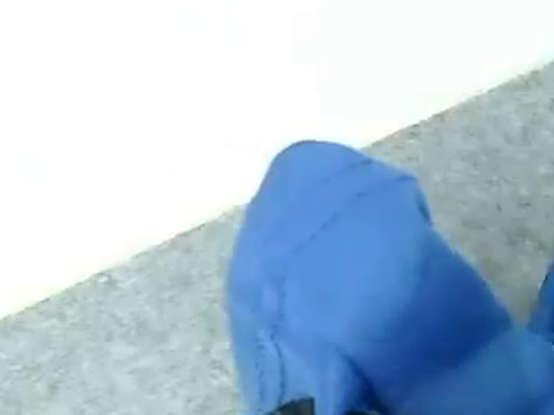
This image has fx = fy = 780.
Along the camera's viewing axis, the white wall @ (77, 44) is 35.2 cm out.
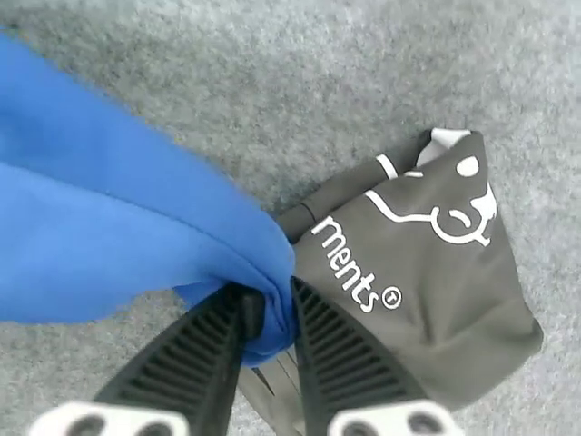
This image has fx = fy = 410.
Along the camera's viewing axis, pixel (119, 97) is 18.8 cm out.
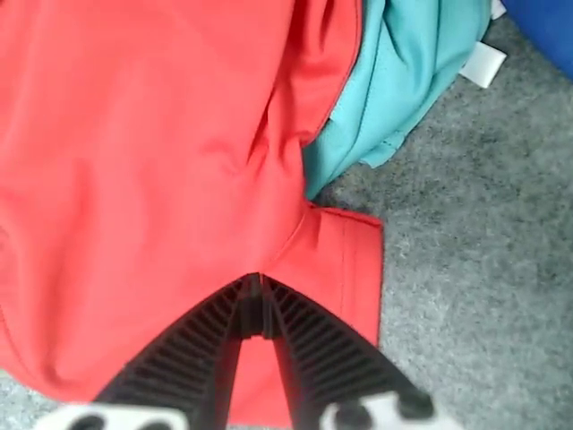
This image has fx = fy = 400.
Along the camera's viewing axis, the red shirt @ (135, 179) is 16.5 cm out.
